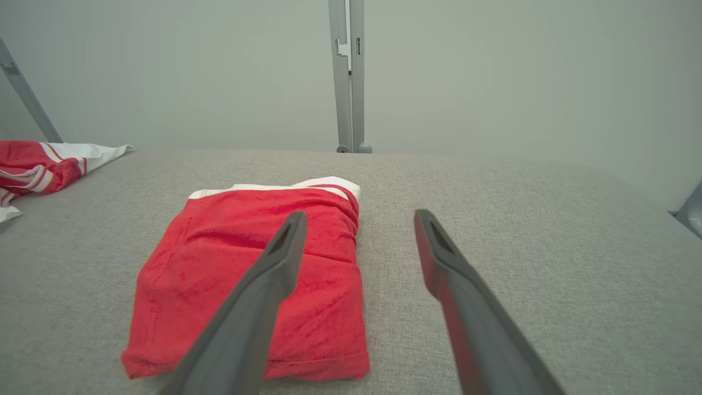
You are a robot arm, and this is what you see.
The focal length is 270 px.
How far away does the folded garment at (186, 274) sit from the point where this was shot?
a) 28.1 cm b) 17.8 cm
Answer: b
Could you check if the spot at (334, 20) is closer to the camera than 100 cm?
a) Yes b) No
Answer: a
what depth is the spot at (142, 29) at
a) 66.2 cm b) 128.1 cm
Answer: a
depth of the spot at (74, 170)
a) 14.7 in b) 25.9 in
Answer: a
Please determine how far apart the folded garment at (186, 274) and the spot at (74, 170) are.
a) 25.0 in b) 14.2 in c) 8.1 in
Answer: b
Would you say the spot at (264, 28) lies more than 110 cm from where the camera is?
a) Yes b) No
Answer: b
